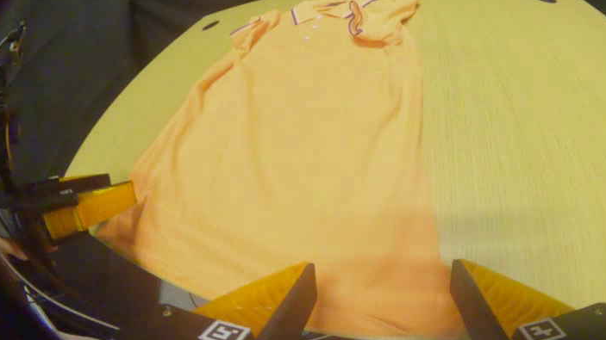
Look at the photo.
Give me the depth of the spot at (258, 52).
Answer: 15.8 inches
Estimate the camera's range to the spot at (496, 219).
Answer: 6.2 inches
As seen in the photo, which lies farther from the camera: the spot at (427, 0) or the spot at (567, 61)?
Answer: the spot at (427, 0)
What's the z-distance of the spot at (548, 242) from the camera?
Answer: 5.1 inches
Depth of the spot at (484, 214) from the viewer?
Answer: 6.4 inches
